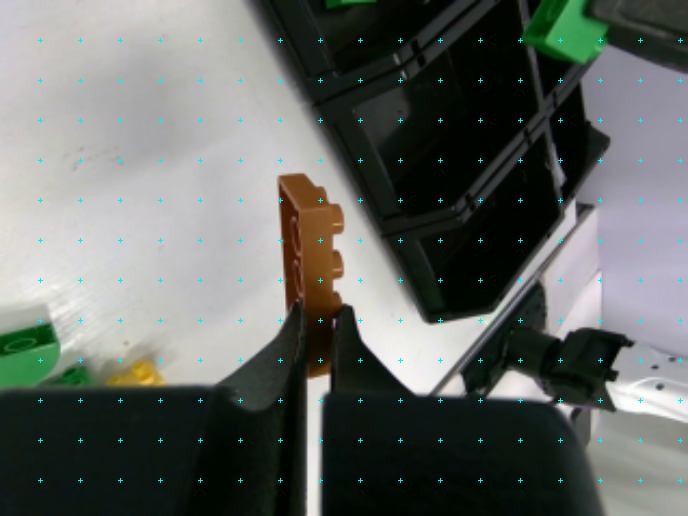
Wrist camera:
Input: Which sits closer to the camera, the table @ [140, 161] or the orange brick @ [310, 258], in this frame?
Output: The orange brick.
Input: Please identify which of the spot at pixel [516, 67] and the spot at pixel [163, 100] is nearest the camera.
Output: The spot at pixel [163, 100].
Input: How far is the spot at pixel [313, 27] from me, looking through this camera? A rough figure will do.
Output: Approx. 10 inches.
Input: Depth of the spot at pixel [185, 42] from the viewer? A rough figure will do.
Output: Approx. 10 inches.
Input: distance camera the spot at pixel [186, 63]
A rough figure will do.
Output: Approx. 10 inches.
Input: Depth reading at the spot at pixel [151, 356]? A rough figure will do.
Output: Approx. 11 inches.
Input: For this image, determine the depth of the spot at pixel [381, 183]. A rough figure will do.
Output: Approx. 13 inches.
